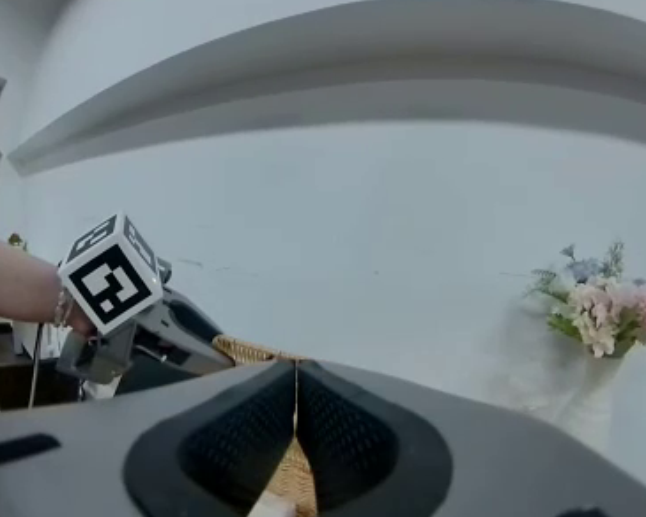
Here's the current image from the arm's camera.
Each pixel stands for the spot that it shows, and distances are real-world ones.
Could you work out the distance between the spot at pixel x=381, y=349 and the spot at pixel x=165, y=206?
Around 689 mm.
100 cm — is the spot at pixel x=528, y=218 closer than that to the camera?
Yep.
